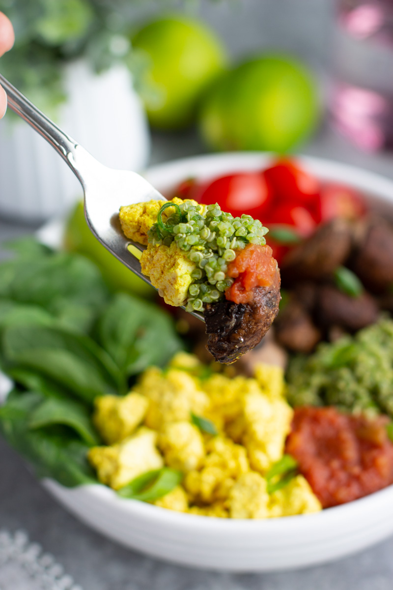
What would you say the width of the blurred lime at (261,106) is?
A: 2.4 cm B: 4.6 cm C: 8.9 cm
B
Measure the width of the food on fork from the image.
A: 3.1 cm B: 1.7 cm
A
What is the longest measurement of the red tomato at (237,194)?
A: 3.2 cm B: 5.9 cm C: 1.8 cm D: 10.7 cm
A
